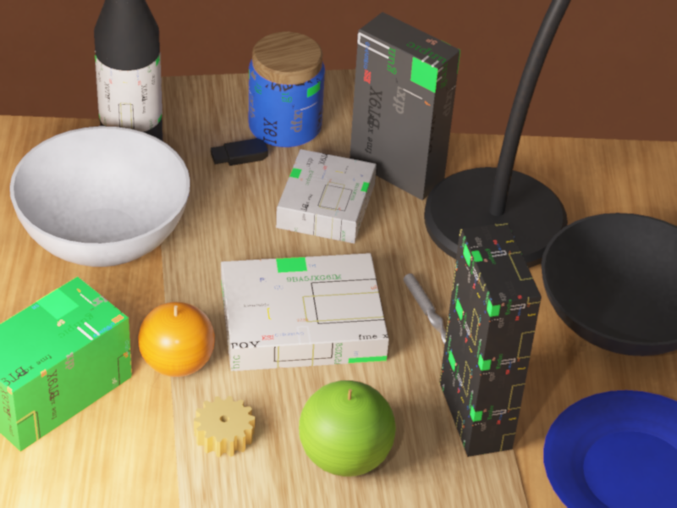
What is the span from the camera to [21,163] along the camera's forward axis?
151.4cm

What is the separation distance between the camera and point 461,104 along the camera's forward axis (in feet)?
9.754

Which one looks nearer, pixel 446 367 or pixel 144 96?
pixel 446 367

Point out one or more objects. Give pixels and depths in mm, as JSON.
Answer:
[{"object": "box", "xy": [326, 196], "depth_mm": 1557}, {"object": "plug", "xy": [239, 151], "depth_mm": 1619}]

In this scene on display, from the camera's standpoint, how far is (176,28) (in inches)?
121.74

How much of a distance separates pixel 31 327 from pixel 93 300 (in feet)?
0.185

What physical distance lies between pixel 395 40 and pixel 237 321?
0.974 ft

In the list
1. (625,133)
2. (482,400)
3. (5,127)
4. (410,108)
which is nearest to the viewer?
(482,400)

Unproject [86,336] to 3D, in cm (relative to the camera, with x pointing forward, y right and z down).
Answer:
(135.3, -20.4, 6.7)

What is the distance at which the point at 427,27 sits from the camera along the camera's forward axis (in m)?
3.131

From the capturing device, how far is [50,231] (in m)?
1.529

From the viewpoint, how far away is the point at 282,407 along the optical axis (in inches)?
55.35

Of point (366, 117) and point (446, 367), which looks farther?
point (366, 117)

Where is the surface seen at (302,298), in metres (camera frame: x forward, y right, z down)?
(1.457, -0.031, 0.039)

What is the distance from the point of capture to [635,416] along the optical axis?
140.7 cm

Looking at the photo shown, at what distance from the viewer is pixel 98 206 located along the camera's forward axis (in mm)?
1565

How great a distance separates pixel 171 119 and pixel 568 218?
404 mm

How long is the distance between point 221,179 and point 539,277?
31.9 cm
